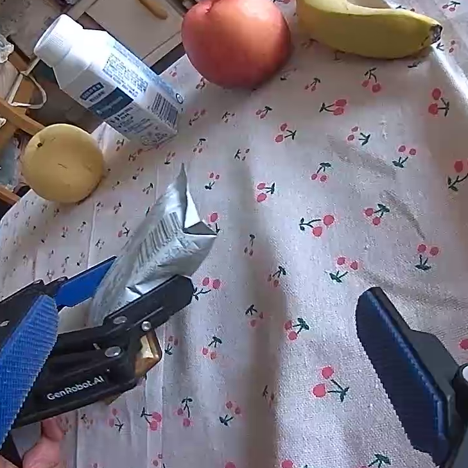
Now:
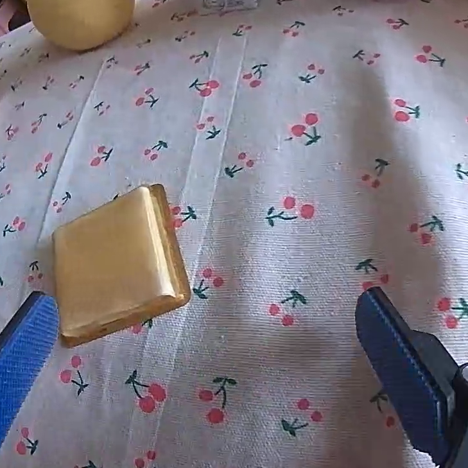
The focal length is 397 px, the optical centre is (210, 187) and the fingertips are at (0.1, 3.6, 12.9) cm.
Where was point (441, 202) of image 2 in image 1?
[285, 255]
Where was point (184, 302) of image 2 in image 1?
[159, 359]
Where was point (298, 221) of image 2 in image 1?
[212, 292]
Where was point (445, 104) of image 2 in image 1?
[295, 171]
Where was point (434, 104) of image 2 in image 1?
[286, 175]
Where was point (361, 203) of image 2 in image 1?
[244, 268]
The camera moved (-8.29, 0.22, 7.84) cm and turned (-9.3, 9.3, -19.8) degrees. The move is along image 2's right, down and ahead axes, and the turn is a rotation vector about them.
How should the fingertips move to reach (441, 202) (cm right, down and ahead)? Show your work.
In image 1: (285, 255)
Lens distortion: too large to triangulate
Estimated depth ≈ 12.7 cm
Right of the camera ≈ 8.4 cm
Down from the camera ≈ 0.6 cm
Offset = (right, down, depth) - fingertips = (8.4, 0.6, 12.7) - (0.1, 3.6, 12.9) = (8.3, -3.0, -0.2) cm
Between the fingers? no
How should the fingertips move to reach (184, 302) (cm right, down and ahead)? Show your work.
In image 1: (159, 359)
Lens distortion: too large to triangulate
Estimated depth ≈ 14.5 cm
Right of the camera ≈ -1.0 cm
Down from the camera ≈ 4.4 cm
Offset = (right, down, depth) - fingertips = (-1.0, 4.4, 14.5) - (0.1, 3.6, 12.9) = (-1.1, 0.8, 1.6) cm
Between the fingers? maybe
